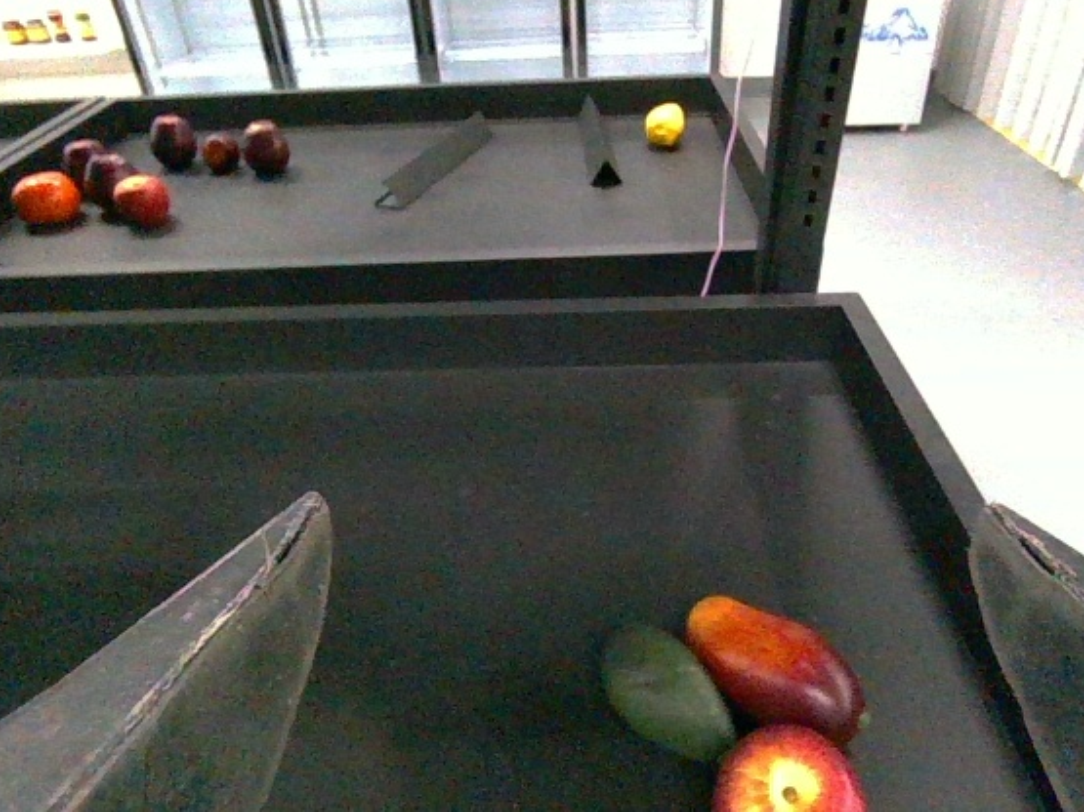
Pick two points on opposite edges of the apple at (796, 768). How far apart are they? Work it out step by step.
True span ≈ 6.9 cm
Edges: (721, 768), (850, 768)
Span in the image = 850 - 721 = 129 px
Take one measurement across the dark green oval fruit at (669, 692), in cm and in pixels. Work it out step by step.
True span ≈ 5.7 cm
Edges: (633, 729), (698, 664)
Span in the image = √((698 - 633)² + (729 - 664)²) = 92 px
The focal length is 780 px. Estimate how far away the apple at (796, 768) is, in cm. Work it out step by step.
Distance = focal length × true span / span in the image = 780 × 6.9 / 129 = 41.7 cm
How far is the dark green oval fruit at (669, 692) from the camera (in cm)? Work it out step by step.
Distance = focal length × true span / span in the image = 780 × 5.7 / 92 = 48.3 cm
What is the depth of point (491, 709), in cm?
49.1
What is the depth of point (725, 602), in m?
0.53
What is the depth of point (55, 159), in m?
1.17
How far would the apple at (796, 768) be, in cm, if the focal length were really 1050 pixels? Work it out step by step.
Distance = focal length × true span / span in the image = 1050 × 6.9 / 129 = 56.2 cm
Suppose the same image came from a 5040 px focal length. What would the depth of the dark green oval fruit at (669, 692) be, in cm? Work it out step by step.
Distance = focal length × true span / span in the image = 5040 × 5.7 / 92 = 312.3 cm
